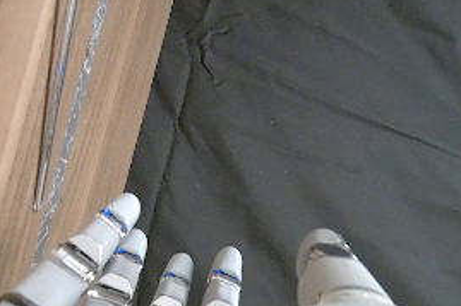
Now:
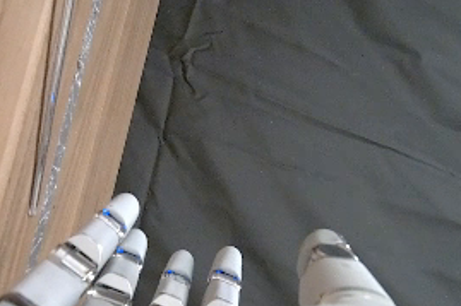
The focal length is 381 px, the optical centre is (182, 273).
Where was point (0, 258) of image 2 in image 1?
[3, 255]
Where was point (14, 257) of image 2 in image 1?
[18, 253]
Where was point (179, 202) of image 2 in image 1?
[193, 192]
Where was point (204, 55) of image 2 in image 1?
[224, 39]
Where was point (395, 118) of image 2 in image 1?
[424, 107]
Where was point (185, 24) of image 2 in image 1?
[205, 6]
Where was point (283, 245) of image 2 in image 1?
[300, 239]
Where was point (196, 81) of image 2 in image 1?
[214, 66]
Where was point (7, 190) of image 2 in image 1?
[9, 186]
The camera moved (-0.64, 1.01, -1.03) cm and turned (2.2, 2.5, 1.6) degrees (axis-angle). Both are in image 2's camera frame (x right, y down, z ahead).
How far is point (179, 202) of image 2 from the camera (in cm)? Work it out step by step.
In image 1: (193, 192)
Lens distortion: small, but non-square pixels can throw off triangulation
Estimated depth ~ 56.9 cm
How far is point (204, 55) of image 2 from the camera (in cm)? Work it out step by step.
In image 1: (224, 39)
Lens distortion: small, but non-square pixels can throw off triangulation
Estimated depth ~ 59.4 cm
